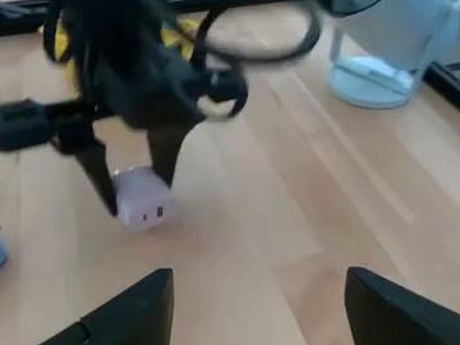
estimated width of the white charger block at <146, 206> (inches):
1.7
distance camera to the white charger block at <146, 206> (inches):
12.9
